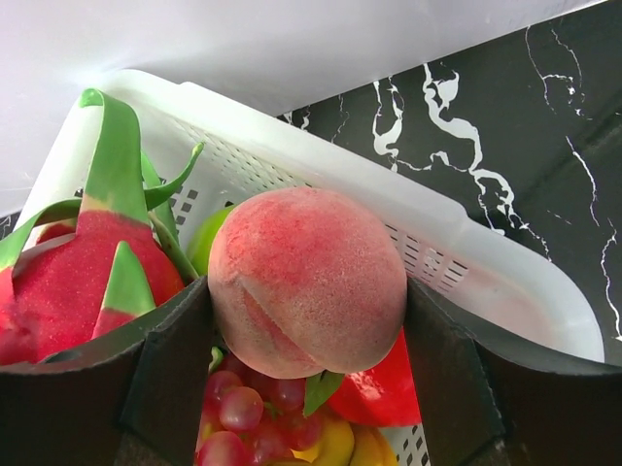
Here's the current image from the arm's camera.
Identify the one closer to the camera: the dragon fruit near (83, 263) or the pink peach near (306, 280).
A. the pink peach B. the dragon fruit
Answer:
A. the pink peach
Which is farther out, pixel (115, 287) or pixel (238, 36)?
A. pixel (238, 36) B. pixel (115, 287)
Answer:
A. pixel (238, 36)
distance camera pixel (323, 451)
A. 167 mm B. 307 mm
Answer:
A. 167 mm
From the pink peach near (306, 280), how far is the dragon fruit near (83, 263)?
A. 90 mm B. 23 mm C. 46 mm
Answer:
A. 90 mm
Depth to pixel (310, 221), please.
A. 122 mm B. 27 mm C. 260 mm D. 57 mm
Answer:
A. 122 mm
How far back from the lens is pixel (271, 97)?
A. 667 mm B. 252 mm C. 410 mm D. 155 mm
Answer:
B. 252 mm
